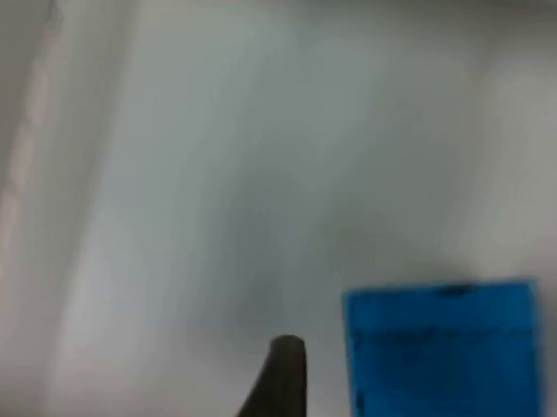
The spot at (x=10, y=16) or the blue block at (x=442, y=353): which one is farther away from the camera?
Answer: spot at (x=10, y=16)
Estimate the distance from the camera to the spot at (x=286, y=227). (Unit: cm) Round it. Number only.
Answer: 23
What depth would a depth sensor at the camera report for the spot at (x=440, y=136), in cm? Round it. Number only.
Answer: 23
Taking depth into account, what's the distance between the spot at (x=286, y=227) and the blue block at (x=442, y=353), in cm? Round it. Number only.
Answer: 9
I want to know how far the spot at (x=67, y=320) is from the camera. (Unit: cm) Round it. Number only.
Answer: 22
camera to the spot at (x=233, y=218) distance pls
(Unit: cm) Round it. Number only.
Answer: 23
